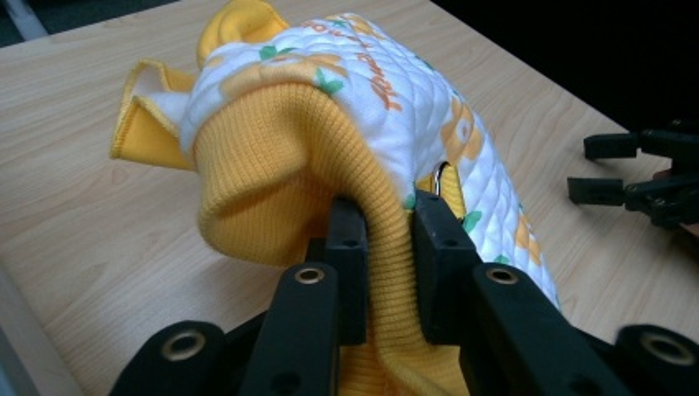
measured depth of the quilted garment at (347, 124): 8.7 cm
the spot at (360, 319) depth (from camera): 7.9 cm
farther one between the spot at (483, 221) and the spot at (523, 146): the spot at (523, 146)
the spot at (211, 276) depth: 22.9 cm
closer one (the spot at (393, 193), the spot at (670, 314)): the spot at (393, 193)
